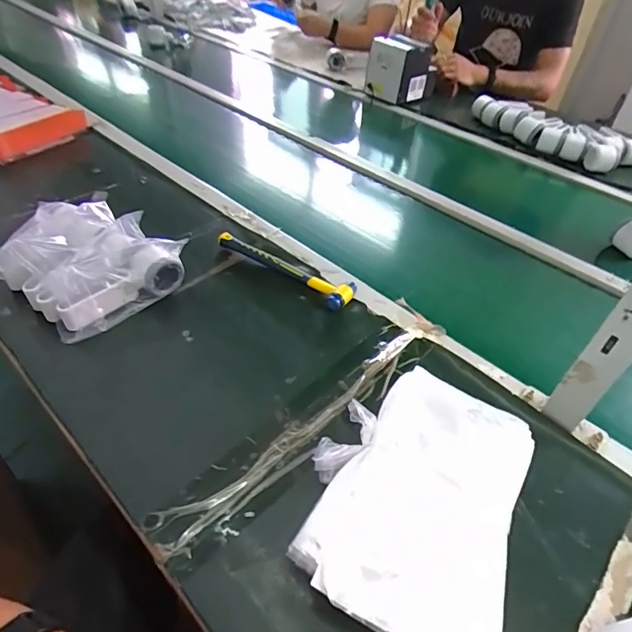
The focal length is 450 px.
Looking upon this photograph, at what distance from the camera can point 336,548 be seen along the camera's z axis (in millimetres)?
383

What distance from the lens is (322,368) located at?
0.576 meters

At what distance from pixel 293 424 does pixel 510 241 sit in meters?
0.591

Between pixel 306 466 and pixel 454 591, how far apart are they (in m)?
0.181

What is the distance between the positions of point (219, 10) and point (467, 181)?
125.5 cm

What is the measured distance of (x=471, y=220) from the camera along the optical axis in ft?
2.969

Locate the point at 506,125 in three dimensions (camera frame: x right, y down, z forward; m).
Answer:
(0.487, -0.487, 1.144)

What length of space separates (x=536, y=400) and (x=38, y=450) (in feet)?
4.365

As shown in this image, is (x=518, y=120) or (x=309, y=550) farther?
(x=518, y=120)

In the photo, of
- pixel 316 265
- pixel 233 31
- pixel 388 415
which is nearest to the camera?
pixel 388 415

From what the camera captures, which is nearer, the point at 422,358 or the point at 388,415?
the point at 388,415

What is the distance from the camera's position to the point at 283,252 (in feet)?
2.423

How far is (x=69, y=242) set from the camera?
625 mm

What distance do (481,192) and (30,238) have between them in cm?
157.9

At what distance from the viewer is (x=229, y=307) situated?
2.131 ft

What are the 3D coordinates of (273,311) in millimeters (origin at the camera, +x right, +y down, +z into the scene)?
(-62, -6, 644)

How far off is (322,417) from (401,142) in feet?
3.717

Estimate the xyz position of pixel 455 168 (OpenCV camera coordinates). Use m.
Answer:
(0.506, -0.535, 1.623)

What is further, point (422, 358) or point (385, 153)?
point (385, 153)

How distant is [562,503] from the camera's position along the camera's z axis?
0.465 metres

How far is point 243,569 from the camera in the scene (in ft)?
1.324

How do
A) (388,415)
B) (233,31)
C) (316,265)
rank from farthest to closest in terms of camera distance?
(233,31), (316,265), (388,415)

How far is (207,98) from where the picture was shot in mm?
1258
